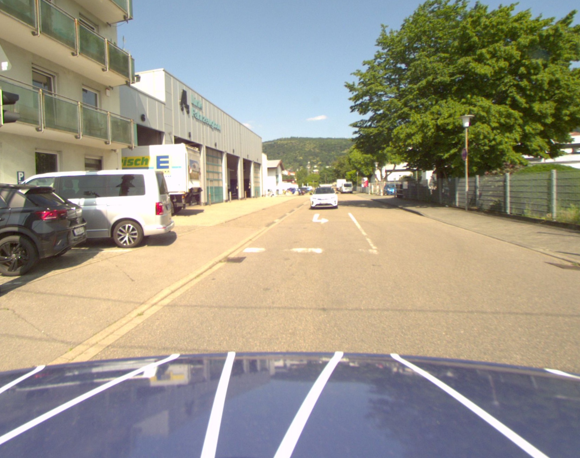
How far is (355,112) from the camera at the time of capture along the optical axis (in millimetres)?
21759

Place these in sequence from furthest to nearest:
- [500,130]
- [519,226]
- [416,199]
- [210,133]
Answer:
[416,199] → [210,133] → [500,130] → [519,226]

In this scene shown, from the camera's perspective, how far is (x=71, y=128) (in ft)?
28.6

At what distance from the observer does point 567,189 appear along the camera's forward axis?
12.4 m

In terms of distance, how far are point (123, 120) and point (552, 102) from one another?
846 inches

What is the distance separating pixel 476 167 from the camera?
61.7 ft

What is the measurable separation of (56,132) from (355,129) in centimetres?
2070

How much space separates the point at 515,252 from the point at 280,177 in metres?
54.9

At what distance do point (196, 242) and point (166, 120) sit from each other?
11.6 m

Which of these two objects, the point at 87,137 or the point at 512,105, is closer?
the point at 87,137

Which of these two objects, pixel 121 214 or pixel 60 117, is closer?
pixel 121 214

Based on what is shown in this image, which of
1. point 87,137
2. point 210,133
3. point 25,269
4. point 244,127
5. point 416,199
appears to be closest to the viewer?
point 25,269

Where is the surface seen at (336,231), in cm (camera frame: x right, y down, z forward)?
(155, 4, 1227)

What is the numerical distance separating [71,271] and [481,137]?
17.6 meters

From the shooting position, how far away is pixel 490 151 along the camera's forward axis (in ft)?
57.6

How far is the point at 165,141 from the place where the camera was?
17.4m

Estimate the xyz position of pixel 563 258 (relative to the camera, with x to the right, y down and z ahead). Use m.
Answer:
(5.50, 0.54, 7.87)

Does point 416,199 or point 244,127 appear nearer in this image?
point 416,199

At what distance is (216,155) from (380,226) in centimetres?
1788

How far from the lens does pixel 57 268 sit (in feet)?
18.6

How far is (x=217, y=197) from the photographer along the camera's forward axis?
27375 millimetres

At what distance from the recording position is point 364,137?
879 inches

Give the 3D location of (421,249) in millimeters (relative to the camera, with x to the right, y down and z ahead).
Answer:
(3246, 469, 9090)
